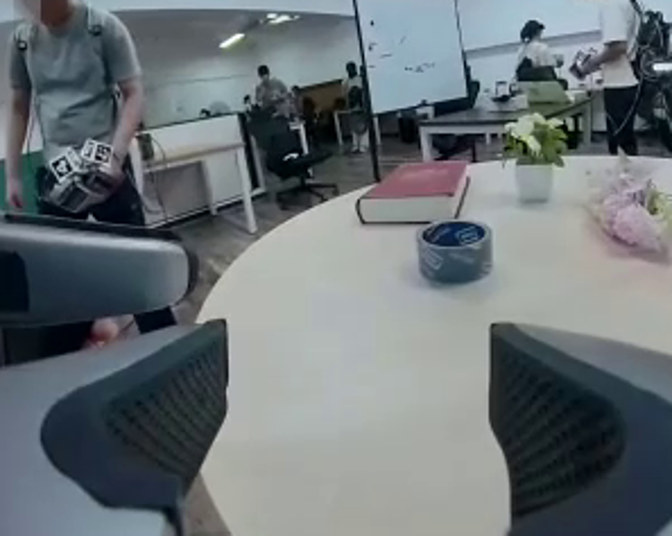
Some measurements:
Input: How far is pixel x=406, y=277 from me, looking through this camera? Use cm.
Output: 43.4
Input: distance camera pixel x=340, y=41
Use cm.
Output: 463.1
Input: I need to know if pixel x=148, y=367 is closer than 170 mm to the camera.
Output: Yes
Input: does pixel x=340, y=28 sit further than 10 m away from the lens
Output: No
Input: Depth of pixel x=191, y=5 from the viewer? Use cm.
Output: 264.6
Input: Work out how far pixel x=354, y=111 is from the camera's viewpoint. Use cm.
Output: 482.7
